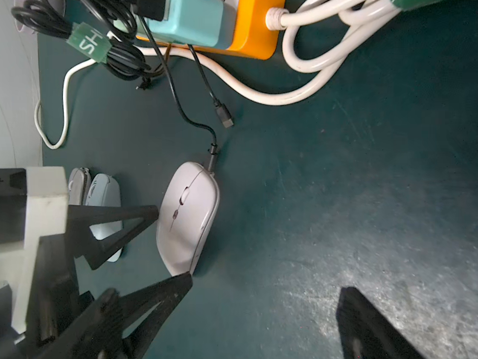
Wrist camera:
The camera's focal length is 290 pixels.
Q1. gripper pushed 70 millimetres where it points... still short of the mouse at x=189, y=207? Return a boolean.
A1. true

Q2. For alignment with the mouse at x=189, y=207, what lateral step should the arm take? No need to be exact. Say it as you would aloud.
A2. left thirty-three millimetres

